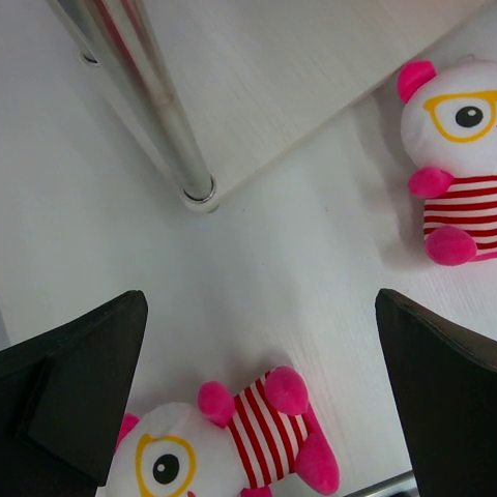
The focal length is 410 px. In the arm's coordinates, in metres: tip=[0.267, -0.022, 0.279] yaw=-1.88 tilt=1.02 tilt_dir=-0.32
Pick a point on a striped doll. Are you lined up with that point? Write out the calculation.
Striped doll: pixel (469, 113)
Where the gripper would land if lowered straight down: (262, 307)
Error right in the picture ≈ 0.182 m
Error up in the picture ≈ 0.164 m
Picture right, in the arm's axes = (cos(yaw), sin(yaw)) = (cos(-1.88), sin(-1.88)) = (-0.304, -0.953)
Picture up, in the arm's axes = (-sin(yaw), cos(yaw)) = (0.953, -0.304)
Move = error right · picture right + error up · picture up = 0.182 · (-0.304, -0.953) + 0.164 · (0.953, -0.304) = (0.101, -0.223) m
New position = tip + move = (0.267, -0.022) + (0.101, -0.223) = (0.368, -0.245) m
Length of the move = √(0.101² + (-0.223)²) = 0.245 m
Lined up (within 0.02 m)? 0.245 ≥ 0.02, so no
